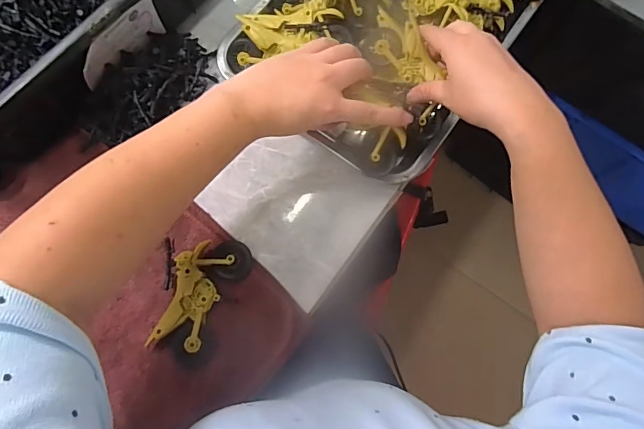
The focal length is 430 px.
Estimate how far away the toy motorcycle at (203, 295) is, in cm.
41.4
